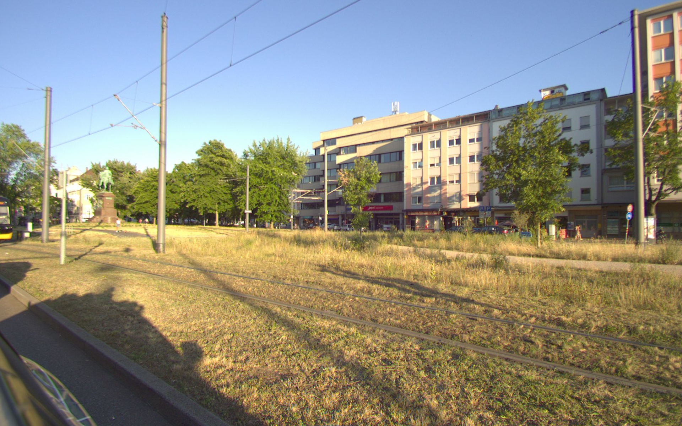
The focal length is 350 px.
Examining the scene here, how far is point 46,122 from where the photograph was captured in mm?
25930

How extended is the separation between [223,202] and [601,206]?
58.4 metres

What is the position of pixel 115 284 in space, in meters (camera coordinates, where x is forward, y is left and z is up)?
(8.00, 4.97, -1.59)

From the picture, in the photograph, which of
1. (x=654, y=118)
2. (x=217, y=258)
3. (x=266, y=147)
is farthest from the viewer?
(x=266, y=147)

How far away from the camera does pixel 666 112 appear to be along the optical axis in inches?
1366

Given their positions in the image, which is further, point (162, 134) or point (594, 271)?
point (162, 134)

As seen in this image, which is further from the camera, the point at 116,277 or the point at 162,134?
the point at 162,134

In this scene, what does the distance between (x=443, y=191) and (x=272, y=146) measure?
2901 centimetres

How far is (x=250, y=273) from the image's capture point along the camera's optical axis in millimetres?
10647

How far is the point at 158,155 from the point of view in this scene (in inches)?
671

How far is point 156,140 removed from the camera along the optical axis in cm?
1694

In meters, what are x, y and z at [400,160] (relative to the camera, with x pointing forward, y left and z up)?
(68.92, -12.61, 9.76)

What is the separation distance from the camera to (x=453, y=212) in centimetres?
5531

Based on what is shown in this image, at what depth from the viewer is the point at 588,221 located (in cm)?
4421

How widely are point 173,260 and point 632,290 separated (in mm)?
14567

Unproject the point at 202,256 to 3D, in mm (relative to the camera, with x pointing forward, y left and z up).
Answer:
(16346, 6145, -1982)

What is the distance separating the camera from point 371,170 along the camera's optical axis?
16984 mm

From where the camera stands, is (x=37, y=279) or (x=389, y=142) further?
(x=389, y=142)

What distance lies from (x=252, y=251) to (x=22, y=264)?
9.01 metres

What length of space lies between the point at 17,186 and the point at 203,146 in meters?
45.2

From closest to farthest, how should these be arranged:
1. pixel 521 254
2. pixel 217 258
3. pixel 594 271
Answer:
pixel 594 271
pixel 217 258
pixel 521 254

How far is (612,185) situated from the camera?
140ft

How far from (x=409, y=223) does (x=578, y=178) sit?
25.0 m
